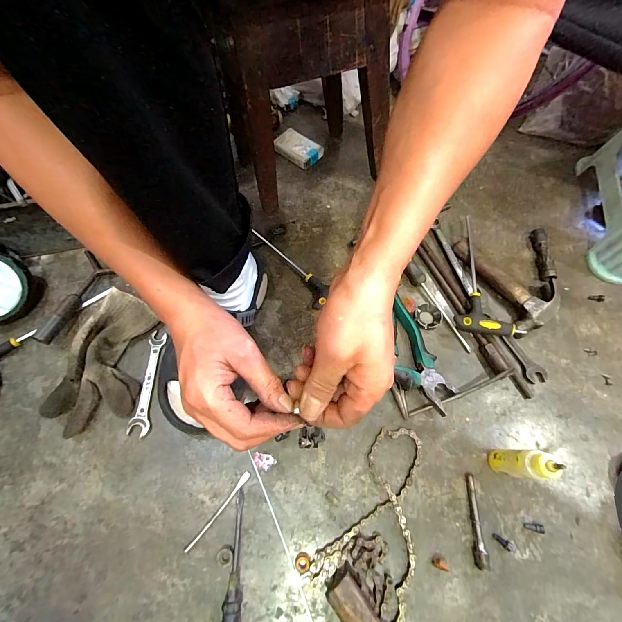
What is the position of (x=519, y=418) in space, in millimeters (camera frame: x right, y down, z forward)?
(283, 146, 442)

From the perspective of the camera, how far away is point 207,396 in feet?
0.795

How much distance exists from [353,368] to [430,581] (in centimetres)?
30.8

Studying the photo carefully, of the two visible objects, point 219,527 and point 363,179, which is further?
point 363,179

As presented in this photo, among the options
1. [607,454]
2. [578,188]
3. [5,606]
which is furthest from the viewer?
[578,188]

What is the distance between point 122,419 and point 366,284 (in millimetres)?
399

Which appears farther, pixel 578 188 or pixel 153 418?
pixel 578 188

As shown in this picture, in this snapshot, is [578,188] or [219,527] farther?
[578,188]

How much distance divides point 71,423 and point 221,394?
0.311 m

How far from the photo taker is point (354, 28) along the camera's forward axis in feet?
1.258

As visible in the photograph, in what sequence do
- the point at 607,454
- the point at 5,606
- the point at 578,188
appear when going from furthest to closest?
the point at 578,188
the point at 607,454
the point at 5,606

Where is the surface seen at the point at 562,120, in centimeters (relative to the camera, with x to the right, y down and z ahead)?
(48.7, -37.0, 63.0)

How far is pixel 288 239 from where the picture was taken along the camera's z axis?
56.7 centimetres

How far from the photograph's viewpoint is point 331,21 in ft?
1.215

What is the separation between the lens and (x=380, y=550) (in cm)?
37.7

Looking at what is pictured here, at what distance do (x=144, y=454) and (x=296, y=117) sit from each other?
27.31 inches

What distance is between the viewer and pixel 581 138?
0.640m

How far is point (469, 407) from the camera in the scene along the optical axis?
1.471 feet

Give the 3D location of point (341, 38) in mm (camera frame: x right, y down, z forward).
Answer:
(37, -322, 385)

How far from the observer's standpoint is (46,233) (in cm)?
52.4

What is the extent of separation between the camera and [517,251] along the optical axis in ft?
1.807

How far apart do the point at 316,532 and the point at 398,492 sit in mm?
110

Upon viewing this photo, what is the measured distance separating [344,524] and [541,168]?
70.9 cm
